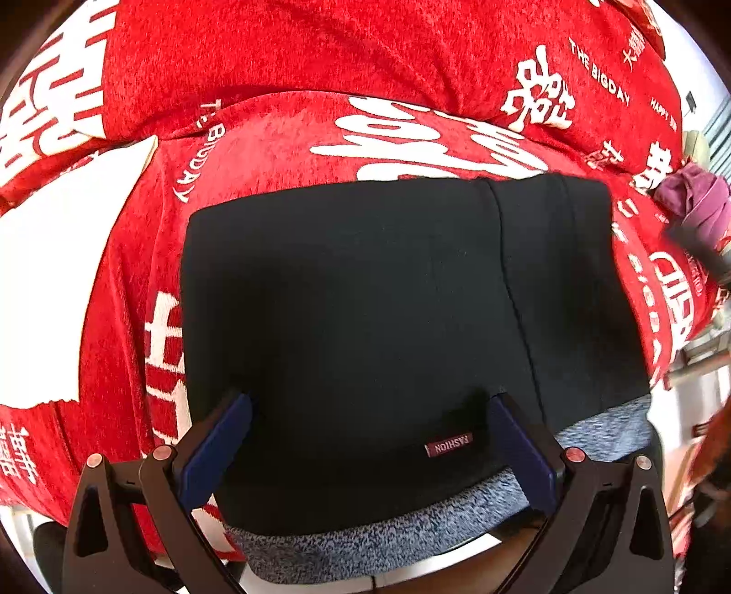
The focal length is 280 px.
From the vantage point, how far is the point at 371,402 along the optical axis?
11.2cm

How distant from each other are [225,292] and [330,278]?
0.169ft

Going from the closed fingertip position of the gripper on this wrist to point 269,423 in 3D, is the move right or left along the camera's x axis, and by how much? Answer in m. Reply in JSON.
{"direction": "left", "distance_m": 0.041}

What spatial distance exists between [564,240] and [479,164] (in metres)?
0.189

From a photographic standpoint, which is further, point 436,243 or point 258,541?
point 436,243

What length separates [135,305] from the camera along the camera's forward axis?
16.9 cm

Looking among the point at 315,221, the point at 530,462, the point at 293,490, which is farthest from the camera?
the point at 315,221

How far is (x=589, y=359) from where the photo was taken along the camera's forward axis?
0.424 ft

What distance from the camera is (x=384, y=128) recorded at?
1.012ft

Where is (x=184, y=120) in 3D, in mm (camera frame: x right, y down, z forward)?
(-276, -287, 284)

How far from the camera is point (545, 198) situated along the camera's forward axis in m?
0.159

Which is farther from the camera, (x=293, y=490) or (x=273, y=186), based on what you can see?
(x=273, y=186)

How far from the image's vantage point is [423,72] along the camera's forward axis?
0.975 ft

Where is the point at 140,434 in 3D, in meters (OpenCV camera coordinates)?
(-0.157, 0.085, 0.133)

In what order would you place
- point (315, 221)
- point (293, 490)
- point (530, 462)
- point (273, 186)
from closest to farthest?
1. point (530, 462)
2. point (293, 490)
3. point (315, 221)
4. point (273, 186)

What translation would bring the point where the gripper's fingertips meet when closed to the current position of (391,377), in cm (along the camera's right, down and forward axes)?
(1.0, -0.7, -1.5)

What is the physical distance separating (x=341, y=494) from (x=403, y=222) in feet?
0.431

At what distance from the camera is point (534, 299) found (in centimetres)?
14.0

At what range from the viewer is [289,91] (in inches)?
11.51

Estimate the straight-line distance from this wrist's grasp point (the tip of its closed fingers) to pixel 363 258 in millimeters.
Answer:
59

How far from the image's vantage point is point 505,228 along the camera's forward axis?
151 mm

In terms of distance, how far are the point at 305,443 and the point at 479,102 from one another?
1.723 ft

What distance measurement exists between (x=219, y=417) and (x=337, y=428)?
0.047 metres

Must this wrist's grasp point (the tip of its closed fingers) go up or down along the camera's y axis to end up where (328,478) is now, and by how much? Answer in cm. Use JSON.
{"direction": "down", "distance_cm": 3.5}

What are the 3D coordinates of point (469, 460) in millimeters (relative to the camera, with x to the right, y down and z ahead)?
(45, 66, 106)

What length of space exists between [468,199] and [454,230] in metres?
0.026
